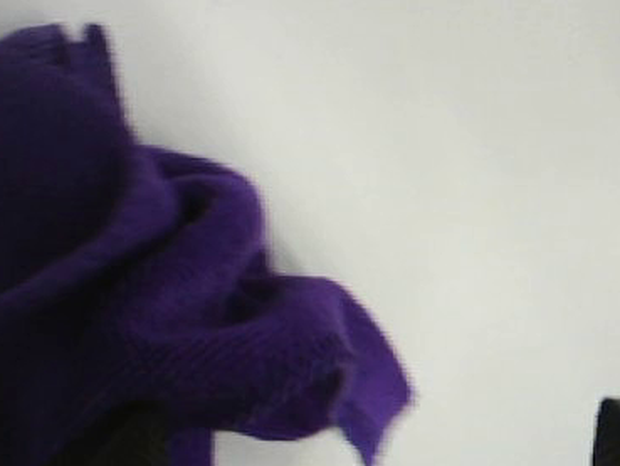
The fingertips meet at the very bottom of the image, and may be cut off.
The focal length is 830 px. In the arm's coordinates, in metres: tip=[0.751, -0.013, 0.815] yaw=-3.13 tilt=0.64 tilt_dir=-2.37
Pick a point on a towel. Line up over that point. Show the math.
Towel: at (27, 231)
Going straight down, the gripper lands at: (196, 393)
Error right in the image: about -0.043 m
Error up in the image: about 0.033 m
Image right, in the arm's axes = (cos(yaw), sin(yaw)) = (cos(-3.13), sin(-3.13)) = (-1.000, -0.012)
Image up, in the arm's axes = (-sin(yaw), cos(yaw)) = (0.012, -1.000)
Move = error right * image right + error up * image up = -0.043 * (-1.000, -0.012) + 0.033 * (0.012, -1.000) = (0.043, -0.032) m
Goal = tip + move = (0.751, -0.013) + (0.043, -0.032) = (0.794, -0.045) m
Distance to move = sqrt(0.043^2 + (-0.032)^2) = 0.054 m
Lined up already (within 0.02 m)? 0.054 >= 0.02, so no
